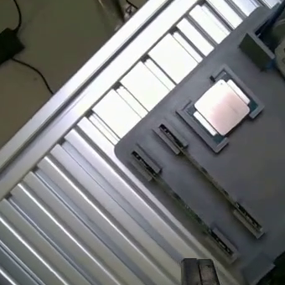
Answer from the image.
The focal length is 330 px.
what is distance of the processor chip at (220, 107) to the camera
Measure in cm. 31.2
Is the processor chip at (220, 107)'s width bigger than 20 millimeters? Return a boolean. True
